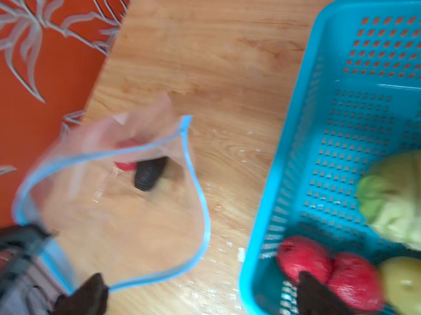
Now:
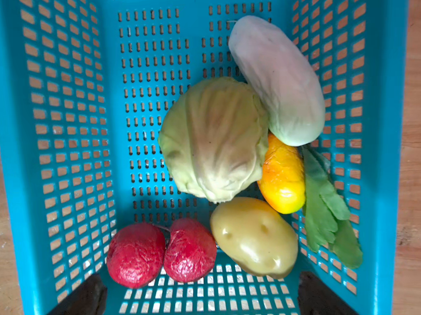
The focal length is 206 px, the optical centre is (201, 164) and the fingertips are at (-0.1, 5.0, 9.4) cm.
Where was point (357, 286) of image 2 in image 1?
out of view
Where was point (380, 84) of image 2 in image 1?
out of view
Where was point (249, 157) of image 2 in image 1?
out of view
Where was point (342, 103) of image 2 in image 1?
out of view
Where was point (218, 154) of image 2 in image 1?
out of view
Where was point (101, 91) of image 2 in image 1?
[309, 134]
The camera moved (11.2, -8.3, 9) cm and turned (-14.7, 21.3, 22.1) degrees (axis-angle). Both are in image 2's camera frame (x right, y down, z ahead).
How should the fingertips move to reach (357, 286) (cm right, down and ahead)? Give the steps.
Match in image 1: out of view, so can't triangulate
Depth by eye ≈ 15.7 cm
Right of the camera ≈ 12.0 cm
Down from the camera ≈ 8.7 cm
Offset = (right, down, depth) − fingertips = (12.0, 8.7, 15.7) − (-0.1, 5.0, 9.4) = (12.1, 3.7, 6.3) cm
Between the fingers? no
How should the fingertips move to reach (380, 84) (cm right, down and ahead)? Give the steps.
Match in image 1: out of view, so can't triangulate
Depth by eye ≈ 13.1 cm
Right of the camera ≈ 11.4 cm
Down from the camera ≈ -4.8 cm
Offset = (right, down, depth) − fingertips = (11.4, -4.8, 13.1) − (-0.1, 5.0, 9.4) = (11.5, -9.8, 3.7) cm
Between the fingers? no
